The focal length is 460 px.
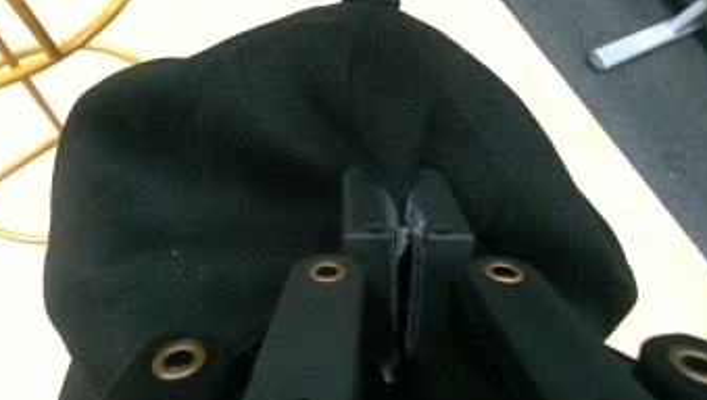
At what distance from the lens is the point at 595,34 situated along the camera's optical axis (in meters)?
1.348

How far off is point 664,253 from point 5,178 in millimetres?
533

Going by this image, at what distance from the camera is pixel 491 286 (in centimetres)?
7.1

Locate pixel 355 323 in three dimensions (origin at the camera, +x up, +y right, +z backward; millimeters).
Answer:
(-17, 0, -62)

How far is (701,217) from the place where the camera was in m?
1.194

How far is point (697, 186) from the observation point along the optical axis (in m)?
1.229

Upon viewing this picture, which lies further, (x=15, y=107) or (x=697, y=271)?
(x=697, y=271)

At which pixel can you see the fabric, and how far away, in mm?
(403,119), 120 mm

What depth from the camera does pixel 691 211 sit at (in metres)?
1.194

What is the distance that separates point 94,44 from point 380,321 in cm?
36.7

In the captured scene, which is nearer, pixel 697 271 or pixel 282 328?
pixel 282 328

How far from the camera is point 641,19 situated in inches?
55.94

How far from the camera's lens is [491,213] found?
4.64 inches

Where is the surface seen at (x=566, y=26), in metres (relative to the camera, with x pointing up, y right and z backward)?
(0.519, 0.632, -1.335)

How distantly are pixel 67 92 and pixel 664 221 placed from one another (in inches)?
20.58

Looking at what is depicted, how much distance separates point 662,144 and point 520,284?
144.8 cm

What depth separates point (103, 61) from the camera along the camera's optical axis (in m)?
0.348
